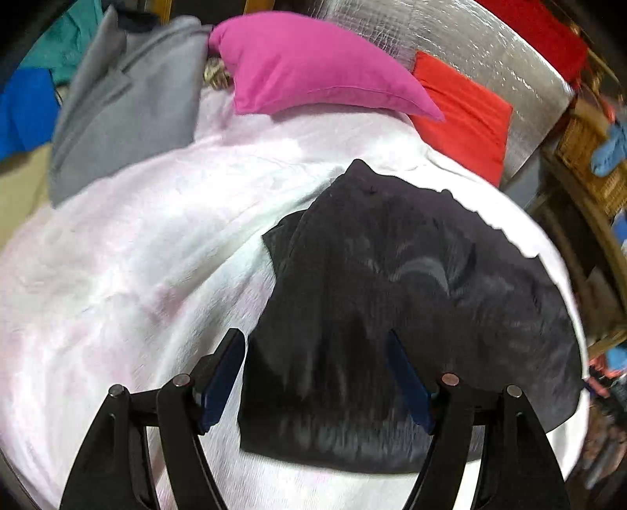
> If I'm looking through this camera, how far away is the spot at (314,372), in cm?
11.9 centimeters
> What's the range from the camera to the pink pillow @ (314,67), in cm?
22.3 centimeters
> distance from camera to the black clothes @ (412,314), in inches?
6.3 inches
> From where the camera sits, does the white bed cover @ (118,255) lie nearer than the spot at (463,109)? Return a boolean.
True
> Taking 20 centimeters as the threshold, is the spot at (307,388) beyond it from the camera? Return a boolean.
False
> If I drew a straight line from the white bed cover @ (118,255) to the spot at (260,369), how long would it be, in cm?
18.6 centimeters
